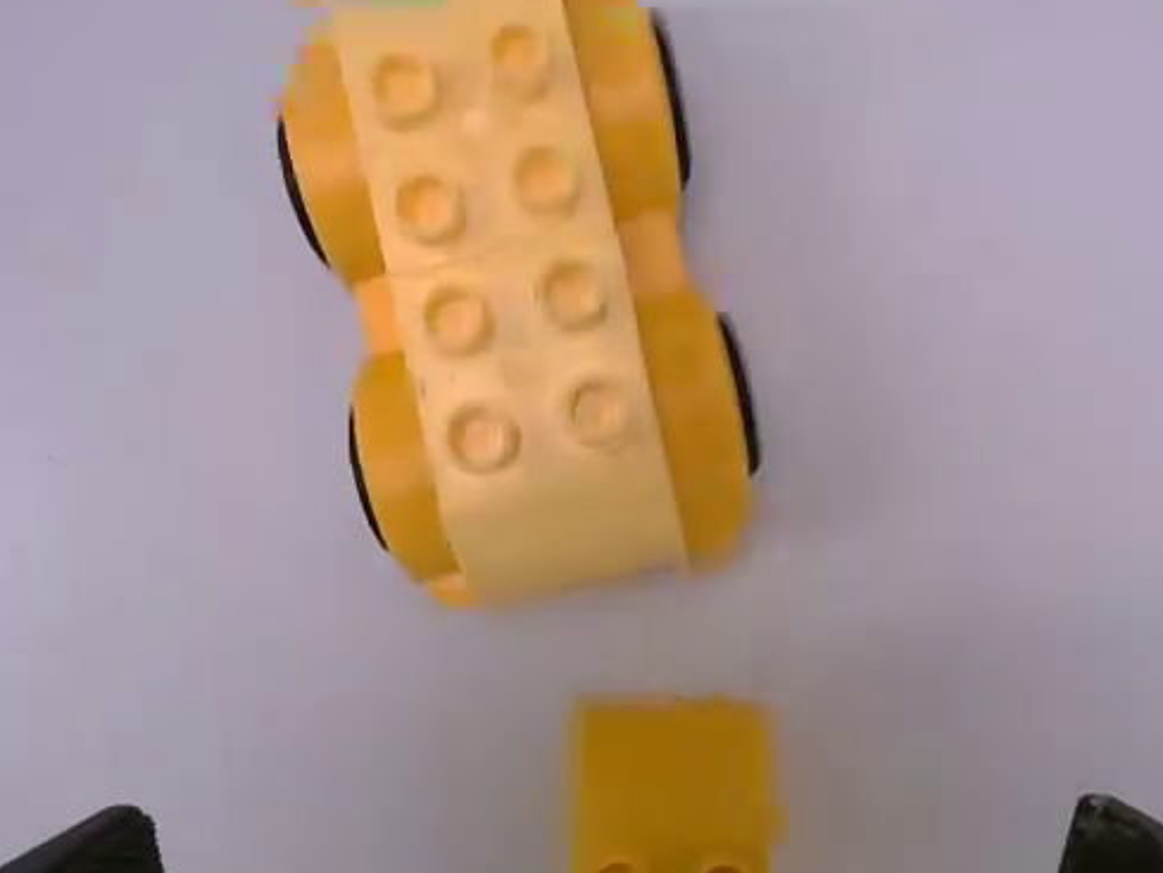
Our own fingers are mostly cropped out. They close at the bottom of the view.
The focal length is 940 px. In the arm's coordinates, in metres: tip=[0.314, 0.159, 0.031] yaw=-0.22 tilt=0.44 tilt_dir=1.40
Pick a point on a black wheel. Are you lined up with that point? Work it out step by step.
Black wheel: pixel (681, 122)
Going straight down, the gripper lands at: (618, 715)
Offset right in the image ≈ 0.012 m
Offset up in the image ≈ 0.095 m
Image right, in the arm's axes = (cos(yaw), sin(yaw)) = (cos(-0.22), sin(-0.22)) = (0.976, -0.218)
Image up, in the arm's axes = (-sin(yaw), cos(yaw)) = (0.218, 0.976)
Move = offset right × image right + offset up × image up = 0.012 × (0.976, -0.218) + 0.095 × (0.218, 0.976) = (0.032, 0.090) m
New position = tip + move = (0.314, 0.159) + (0.032, 0.090) = (0.346, 0.249) m
Length of the move = √(0.032² + 0.090²) = 0.096 m
Lined up (within 0.02 m)? 0.096 ≥ 0.02, so no
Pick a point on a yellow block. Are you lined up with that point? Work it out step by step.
Yellow block: pixel (676, 805)
Going straight down, the gripper lands at: (618, 715)
Offset right in the image ≈ 0.010 m
Offset up in the image ≈ -0.011 m
Image right, in the arm's axes = (cos(yaw), sin(yaw)) = (cos(-0.22), sin(-0.22)) = (0.976, -0.218)
Image up, in the arm's axes = (-sin(yaw), cos(yaw)) = (0.218, 0.976)
Move = offset right × image right + offset up × image up = 0.010 × (0.976, -0.218) + (-0.011) × (0.218, 0.976) = (0.007, -0.013) m
New position = tip + move = (0.314, 0.159) + (0.007, -0.013) = (0.321, 0.146) m
Length of the move = √(0.007² + (-0.013)²) = 0.015 m
Lined up (within 0.02 m)? 0.015 < 0.02, so yes
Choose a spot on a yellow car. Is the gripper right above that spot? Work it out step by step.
Yellow car: pixel (486, 143)
Going straight down, the gripper lands at: (618, 715)
Offset right in the image ≈ -0.016 m
Offset up in the image ≈ 0.085 m
Image right, in the arm's axes = (cos(yaw), sin(yaw)) = (cos(-0.22), sin(-0.22)) = (0.976, -0.218)
Image up, in the arm's axes = (-sin(yaw), cos(yaw)) = (0.218, 0.976)
Move = offset right × image right + offset up × image up = -0.016 × (0.976, -0.218) + 0.085 × (0.218, 0.976) = (0.003, 0.086) m
New position = tip + move = (0.314, 0.159) + (0.003, 0.086) = (0.317, 0.245) m
Length of the move = √(0.003² + 0.086²) = 0.086 m
Lined up (within 0.02 m)? 0.086 ≥ 0.02, so no
